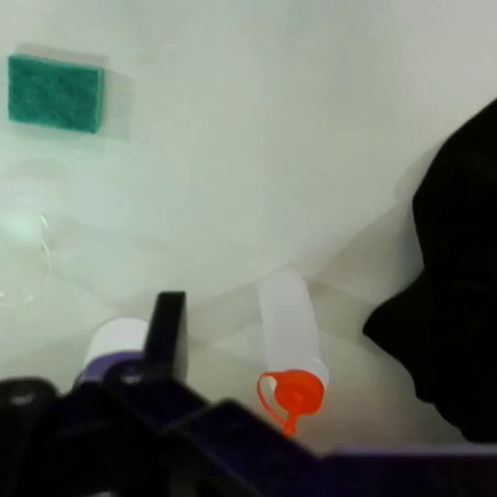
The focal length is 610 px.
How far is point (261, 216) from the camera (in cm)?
63.4
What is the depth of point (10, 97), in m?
0.559
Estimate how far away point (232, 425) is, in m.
0.093
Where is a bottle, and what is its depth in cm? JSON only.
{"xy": [287, 321], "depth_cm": 56.7}
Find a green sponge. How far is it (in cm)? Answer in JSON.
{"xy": [55, 94], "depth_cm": 55.9}
